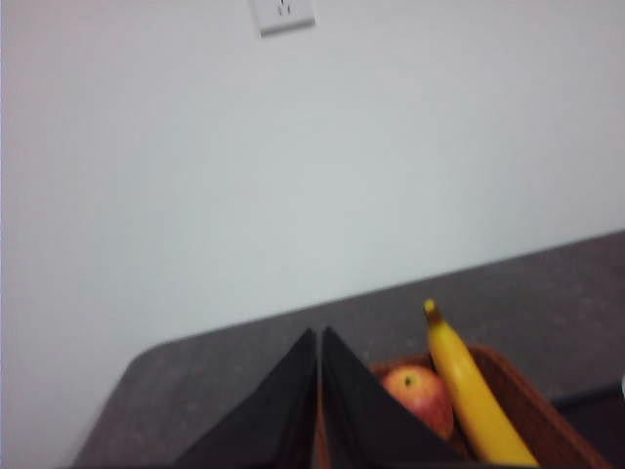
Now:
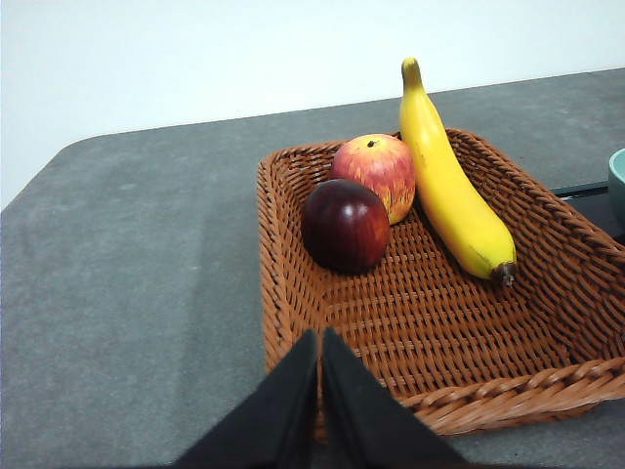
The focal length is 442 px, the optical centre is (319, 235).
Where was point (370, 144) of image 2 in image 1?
[407, 381]
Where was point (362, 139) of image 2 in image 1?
[399, 374]
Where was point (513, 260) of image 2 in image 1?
out of view
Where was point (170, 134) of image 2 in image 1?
[224, 337]
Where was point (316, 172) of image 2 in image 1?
hidden
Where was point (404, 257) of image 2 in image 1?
out of view
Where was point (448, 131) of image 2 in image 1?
[474, 349]
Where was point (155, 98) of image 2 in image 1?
[211, 306]
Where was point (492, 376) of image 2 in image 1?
out of view
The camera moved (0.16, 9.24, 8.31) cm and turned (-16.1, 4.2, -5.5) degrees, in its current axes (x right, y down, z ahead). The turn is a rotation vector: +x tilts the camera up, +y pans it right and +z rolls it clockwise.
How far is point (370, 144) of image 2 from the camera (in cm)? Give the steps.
Match in image 1: (407, 381)
Lens distortion: small
Without the rotation = (407, 381) rotated by (16.1, -4.2, 5.5) degrees = (362, 257)
Shift in y = 257 − 144 = 113 px
Pixels from centre = 257 − 235 = 22 px
Depth = (focal length × move down − pixels from centre × move ahead) ÷ shift = (442 × 9.24 − 22 × 8.31) ÷ 113 = (4084.08 − 182.82) ÷ 113 = 3901.26 ÷ 113 = 34.5 cm
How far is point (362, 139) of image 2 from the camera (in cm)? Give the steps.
Match in image 1: (399, 374)
Lens distortion: small
Without the rotation = (399, 374) rotated by (16.1, -4.2, 5.5) degrees = (356, 250)
Shift in y = 250 − 139 = 111 px
Pixels from centre = 250 − 235 = 15 px
Depth = (focal length × move down − pixels from centre × move ahead) ÷ shift = (442 × 9.24 − 15 × 8.31) ÷ 111 = (4084.08 − 124.65) ÷ 111 = 3959.43 ÷ 111 = 35.7 cm
